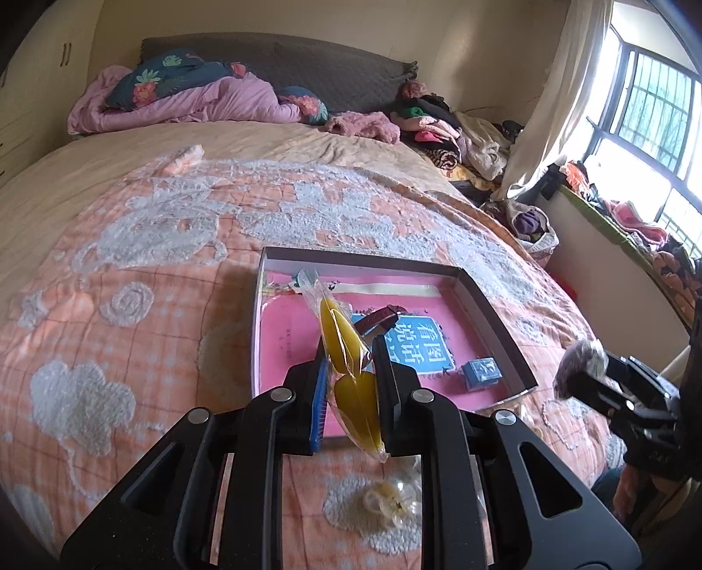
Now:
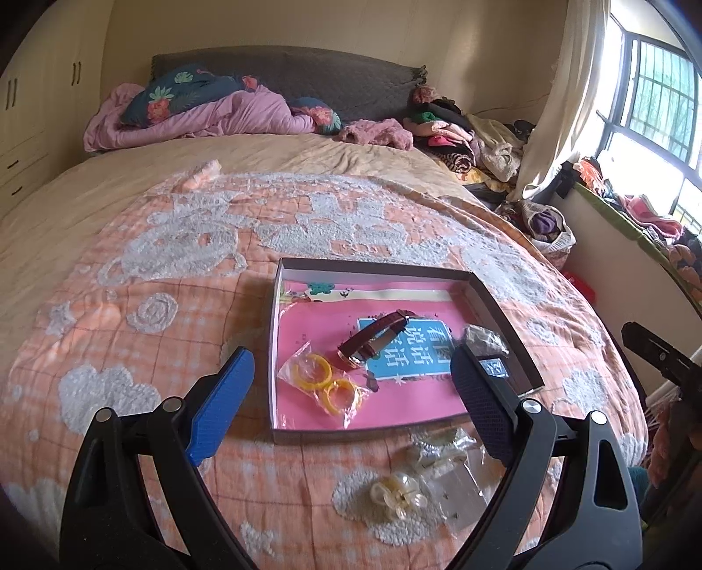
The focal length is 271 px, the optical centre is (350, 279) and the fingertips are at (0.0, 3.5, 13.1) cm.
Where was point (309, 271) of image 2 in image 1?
[293, 261]
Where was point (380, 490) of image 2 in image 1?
[374, 497]
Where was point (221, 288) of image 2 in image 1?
[200, 278]
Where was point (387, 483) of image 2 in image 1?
[381, 490]
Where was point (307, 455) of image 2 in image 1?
[295, 463]
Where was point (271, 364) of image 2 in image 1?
[254, 361]
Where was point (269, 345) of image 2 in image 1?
[251, 341]
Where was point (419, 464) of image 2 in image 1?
[414, 469]
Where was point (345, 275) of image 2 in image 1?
[331, 267]
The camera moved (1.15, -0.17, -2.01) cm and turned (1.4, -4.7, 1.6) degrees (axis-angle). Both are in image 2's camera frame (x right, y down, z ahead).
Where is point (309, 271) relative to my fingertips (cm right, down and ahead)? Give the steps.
Match in image 1: (293, 261)
Lens distortion: small
Corrected for the turn = (293, 261) rotated by (-1.4, 4.7, -1.6) degrees = (316, 269)
Shift in x = 316 - 309 = 7 px, too small to triangulate
Depth by eye ≈ 36.0 cm
Right of the camera = (x - centre x) × depth / focal length = (309 - 350) × 36.0 / 271 = -5.4 cm
Down from the camera = (y - centre y) × depth / focal length = (271 - 279) × 36.0 / 271 = -1.1 cm
From the fingertips = (right, down, depth) - fingertips = (-5.4, -1.1, 36.0) - (0.0, 3.5, 13.1) = (-5.4, -4.6, 22.9) cm
Is that point where the fingertips would close? no
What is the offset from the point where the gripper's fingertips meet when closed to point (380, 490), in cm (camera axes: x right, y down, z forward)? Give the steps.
Match in image 1: (374, 497)
Lens distortion: large, but it has little effect on this depth
Corrected for the turn = (374, 497) rotated by (-1.4, 4.7, -1.6) degrees = (404, 510)
Shift in x = 404 - 380 = 24 px
Pixels from centre = 404 - 350 = 54 px
Depth = (focal length × move right - pixels from centre × move ahead) / shift = (271 × 1.15 - 54 × (-2.01)) / 24 = (311.65 - (-108.54)) / 24 = 420.19 / 24 = 17.5 cm
Right of the camera ≈ 2.5 cm
Down from the camera ≈ 17.7 cm
From the fingertips = (right, down, depth) - fingertips = (2.5, 17.7, 17.5) - (0.0, 3.5, 13.1) = (2.5, 14.2, 4.4) cm
Is that point where the fingertips would close? no
